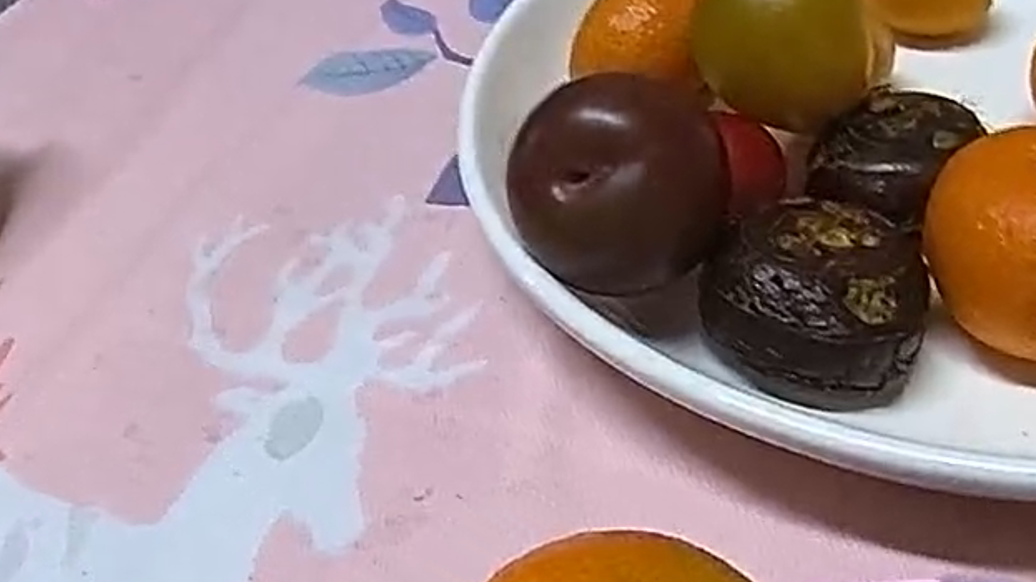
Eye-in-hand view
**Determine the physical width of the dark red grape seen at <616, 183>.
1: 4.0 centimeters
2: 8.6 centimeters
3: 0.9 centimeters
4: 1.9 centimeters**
1

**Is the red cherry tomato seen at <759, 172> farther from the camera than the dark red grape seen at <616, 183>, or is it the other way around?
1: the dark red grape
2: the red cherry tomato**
2

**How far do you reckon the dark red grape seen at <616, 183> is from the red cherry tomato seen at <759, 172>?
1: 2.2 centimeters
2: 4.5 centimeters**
2

